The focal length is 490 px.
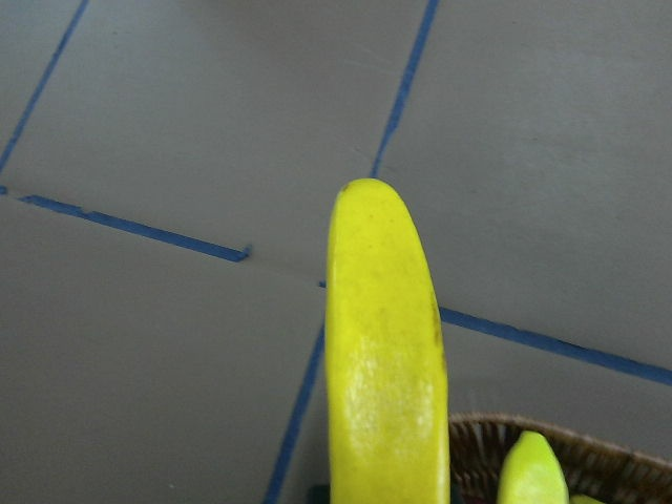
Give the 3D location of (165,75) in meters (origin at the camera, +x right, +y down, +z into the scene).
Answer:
(-0.180, -0.183, 0.507)

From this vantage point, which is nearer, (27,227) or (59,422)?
(59,422)

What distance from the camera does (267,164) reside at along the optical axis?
0.44m

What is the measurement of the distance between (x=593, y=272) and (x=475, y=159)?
0.12 metres

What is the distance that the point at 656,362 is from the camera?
1.039ft

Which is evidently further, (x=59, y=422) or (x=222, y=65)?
(x=222, y=65)

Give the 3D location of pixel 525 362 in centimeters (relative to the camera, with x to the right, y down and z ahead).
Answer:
(13.0, 7.8, 33.6)

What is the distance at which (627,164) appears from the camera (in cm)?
36.1

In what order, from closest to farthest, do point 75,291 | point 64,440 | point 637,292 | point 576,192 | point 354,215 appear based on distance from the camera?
1. point 354,215
2. point 637,292
3. point 576,192
4. point 64,440
5. point 75,291

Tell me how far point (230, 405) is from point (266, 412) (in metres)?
0.03

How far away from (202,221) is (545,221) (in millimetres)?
289

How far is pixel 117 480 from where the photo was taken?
385mm

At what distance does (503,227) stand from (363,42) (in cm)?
22.2

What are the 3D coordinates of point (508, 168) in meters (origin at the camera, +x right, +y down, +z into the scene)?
(0.135, -0.064, 0.383)

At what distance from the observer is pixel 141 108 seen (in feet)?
1.64

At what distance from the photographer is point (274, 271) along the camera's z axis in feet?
1.33

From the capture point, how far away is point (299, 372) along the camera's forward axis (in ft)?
1.23

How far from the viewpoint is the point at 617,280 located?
13.30 inches

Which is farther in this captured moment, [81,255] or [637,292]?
[81,255]

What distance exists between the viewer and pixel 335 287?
0.484 feet

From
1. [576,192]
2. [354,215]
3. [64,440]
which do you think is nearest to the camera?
[354,215]

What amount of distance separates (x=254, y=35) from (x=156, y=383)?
1.141ft

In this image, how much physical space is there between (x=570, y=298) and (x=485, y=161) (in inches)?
4.90
